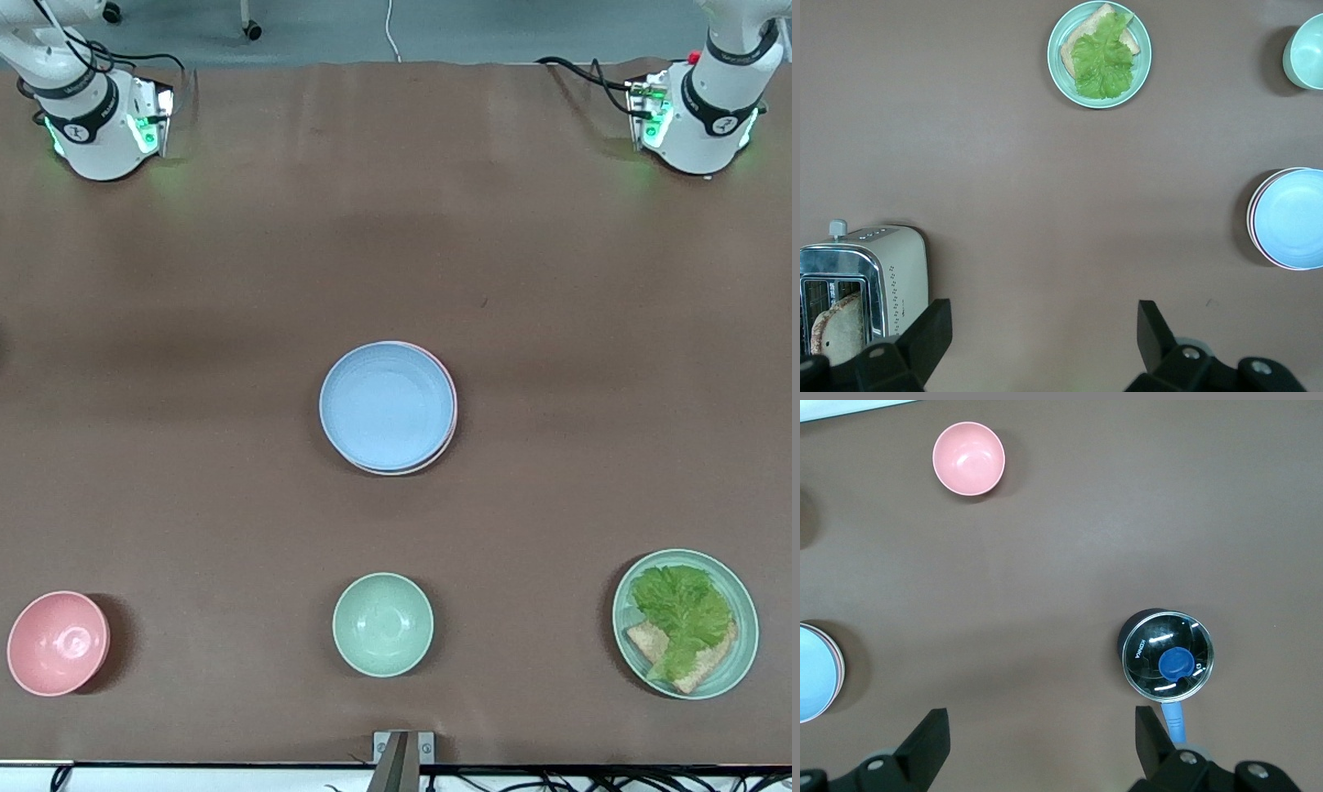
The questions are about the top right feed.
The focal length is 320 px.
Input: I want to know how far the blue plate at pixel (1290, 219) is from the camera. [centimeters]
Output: 64.0 centimeters
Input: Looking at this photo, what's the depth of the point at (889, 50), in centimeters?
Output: 61.8 centimeters
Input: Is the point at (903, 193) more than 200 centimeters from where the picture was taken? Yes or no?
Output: No
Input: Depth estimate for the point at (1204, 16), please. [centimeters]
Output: 61.4 centimeters
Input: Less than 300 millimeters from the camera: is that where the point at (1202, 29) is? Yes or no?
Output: No
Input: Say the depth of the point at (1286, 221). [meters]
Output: 0.641 meters
